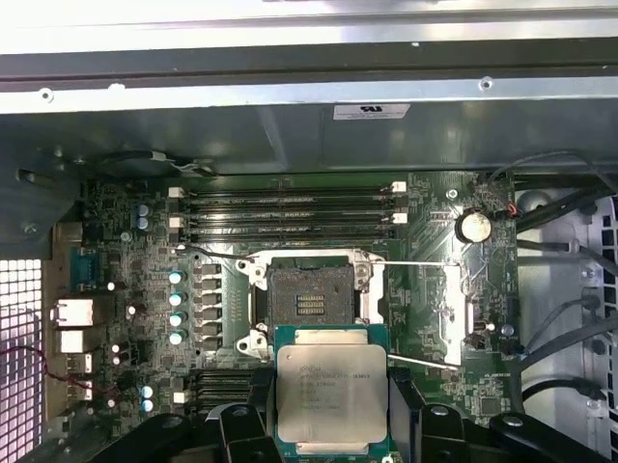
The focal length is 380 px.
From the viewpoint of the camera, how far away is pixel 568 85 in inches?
4.59

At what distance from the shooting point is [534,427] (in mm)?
101

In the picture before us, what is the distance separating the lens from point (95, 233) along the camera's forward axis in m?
0.27

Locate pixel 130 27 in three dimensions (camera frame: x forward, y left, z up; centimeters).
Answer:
(27.7, 12.8, 15.2)

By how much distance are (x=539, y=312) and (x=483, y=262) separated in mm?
60

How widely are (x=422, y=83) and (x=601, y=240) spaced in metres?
0.23

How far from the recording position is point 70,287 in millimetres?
253

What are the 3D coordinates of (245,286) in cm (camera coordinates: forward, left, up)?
(26.4, 4.2, -3.5)

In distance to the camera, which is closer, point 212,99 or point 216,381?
point 212,99

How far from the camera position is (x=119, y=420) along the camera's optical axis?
263 mm

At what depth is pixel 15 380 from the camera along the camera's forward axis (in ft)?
0.69

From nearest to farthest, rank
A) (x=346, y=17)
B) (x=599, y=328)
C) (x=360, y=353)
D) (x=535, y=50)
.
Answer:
(x=535, y=50)
(x=360, y=353)
(x=599, y=328)
(x=346, y=17)

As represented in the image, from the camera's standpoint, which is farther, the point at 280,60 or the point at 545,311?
the point at 545,311

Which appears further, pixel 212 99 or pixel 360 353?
pixel 360 353

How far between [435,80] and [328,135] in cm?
7.6

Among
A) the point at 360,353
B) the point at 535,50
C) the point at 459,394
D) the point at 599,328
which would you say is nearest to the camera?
the point at 535,50

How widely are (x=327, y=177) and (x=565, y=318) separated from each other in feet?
0.65

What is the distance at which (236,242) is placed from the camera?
265mm

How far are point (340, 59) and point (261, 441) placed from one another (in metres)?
0.11

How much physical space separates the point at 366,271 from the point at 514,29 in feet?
0.73

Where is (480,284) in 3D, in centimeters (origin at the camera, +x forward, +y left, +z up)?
(26.2, -11.9, -3.3)

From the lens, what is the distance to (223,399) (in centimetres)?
26.0

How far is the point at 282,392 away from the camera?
0.15 m
